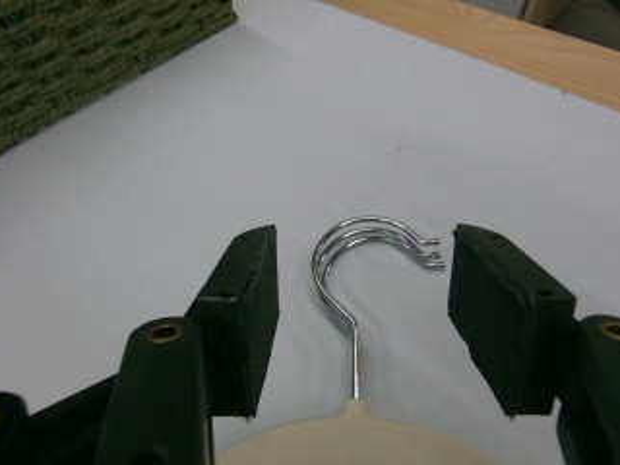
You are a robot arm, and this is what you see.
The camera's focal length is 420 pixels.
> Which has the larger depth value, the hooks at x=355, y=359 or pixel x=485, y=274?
The hooks at x=355, y=359
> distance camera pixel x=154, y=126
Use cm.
25.4 centimetres
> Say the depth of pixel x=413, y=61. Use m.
0.267 metres
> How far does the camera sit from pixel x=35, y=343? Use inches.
7.0 inches
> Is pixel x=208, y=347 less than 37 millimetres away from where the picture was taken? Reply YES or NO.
NO
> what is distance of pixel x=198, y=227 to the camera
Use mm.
205 millimetres
